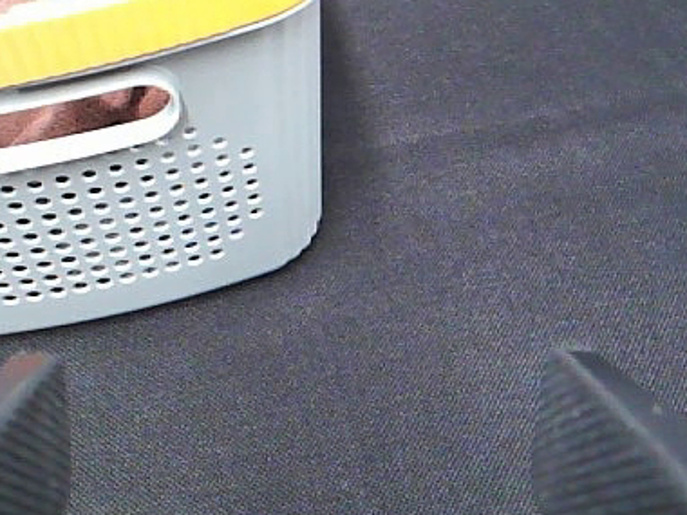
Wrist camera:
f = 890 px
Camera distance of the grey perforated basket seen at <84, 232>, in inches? It's 14.4 inches away.
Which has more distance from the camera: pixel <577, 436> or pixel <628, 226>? I'd go with pixel <628, 226>.
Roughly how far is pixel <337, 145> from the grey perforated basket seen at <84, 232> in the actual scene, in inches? Close to 6.7 inches.
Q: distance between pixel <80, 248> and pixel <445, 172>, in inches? Roughly 7.8 inches in a straight line.
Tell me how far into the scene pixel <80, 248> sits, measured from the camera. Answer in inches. Roughly 14.7 inches.
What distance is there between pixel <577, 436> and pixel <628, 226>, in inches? It's about 14.3 inches.
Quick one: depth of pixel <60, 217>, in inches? It's 14.0 inches away.
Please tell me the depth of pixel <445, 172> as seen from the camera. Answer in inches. Maybe 18.8 inches.
